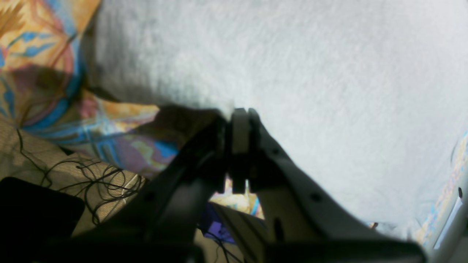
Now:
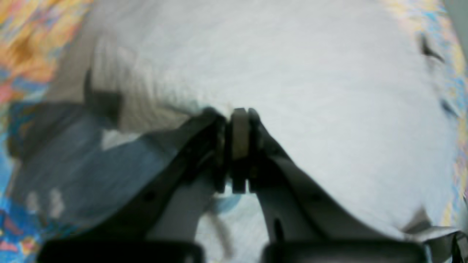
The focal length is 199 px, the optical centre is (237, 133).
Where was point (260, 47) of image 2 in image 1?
out of view
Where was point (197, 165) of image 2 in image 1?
on the gripper
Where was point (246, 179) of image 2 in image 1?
on the gripper
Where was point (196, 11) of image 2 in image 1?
out of view
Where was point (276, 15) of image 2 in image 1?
out of view
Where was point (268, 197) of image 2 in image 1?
on the gripper
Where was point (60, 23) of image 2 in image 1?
out of view
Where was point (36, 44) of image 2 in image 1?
out of view
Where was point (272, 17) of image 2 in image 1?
out of view
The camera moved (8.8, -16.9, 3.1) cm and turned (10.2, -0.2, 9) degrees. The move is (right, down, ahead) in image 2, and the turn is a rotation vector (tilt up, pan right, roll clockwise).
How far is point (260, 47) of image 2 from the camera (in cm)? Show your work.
Match in image 1: out of view, so can't triangulate
Estimated depth ≈ 19.2 cm
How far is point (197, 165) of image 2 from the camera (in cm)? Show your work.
Match in image 1: it moves with the camera, so can't triangulate
Estimated depth ≈ 8.2 cm
